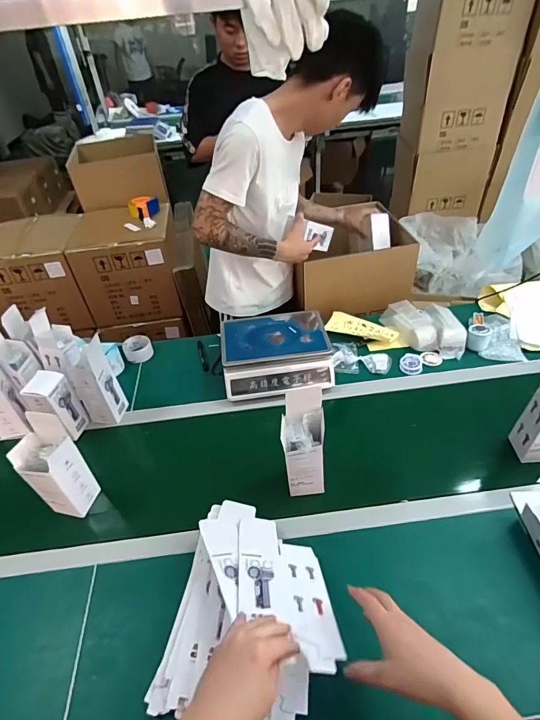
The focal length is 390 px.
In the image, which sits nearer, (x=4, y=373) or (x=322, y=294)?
(x=4, y=373)

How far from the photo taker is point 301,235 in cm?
108.3

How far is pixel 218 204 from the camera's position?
3.318 feet

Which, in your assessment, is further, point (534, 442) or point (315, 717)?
point (534, 442)

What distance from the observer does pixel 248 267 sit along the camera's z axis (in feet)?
4.116

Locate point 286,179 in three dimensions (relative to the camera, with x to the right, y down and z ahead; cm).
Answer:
(4.9, -52.3, 116.3)

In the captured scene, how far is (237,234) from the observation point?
3.399ft

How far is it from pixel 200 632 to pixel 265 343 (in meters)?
0.649

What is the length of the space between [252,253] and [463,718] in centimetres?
97.0

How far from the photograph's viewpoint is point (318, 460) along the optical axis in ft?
2.442

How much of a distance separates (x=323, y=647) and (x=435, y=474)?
2.389 feet

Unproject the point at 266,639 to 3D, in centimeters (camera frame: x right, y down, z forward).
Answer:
(-0.4, 31.8, 43.5)

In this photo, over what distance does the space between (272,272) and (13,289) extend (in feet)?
3.471

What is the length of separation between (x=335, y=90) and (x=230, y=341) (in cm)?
67.0

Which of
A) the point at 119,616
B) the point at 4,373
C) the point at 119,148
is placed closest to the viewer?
the point at 119,616

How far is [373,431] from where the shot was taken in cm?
124.5

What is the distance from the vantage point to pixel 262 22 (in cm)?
40.5

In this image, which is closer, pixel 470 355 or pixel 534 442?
pixel 534 442

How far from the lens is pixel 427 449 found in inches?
43.82

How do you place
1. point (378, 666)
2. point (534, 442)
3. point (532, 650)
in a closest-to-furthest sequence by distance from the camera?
point (378, 666) → point (532, 650) → point (534, 442)

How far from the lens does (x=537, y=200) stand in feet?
1.877

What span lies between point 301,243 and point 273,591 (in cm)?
84.9

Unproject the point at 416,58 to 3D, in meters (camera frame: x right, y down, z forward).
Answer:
(0.707, -1.450, 1.956)
